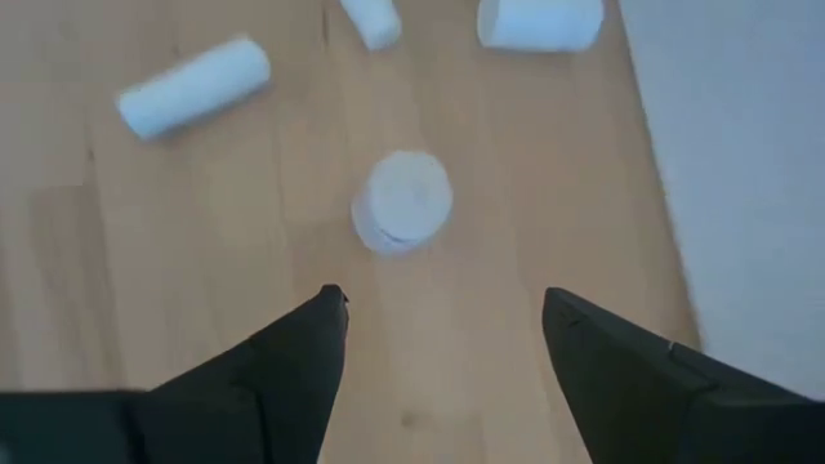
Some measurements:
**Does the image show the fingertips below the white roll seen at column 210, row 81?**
yes

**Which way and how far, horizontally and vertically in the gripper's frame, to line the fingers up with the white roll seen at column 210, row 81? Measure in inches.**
left: 4.7, up: 2.1

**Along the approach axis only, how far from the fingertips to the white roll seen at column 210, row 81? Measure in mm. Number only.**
141

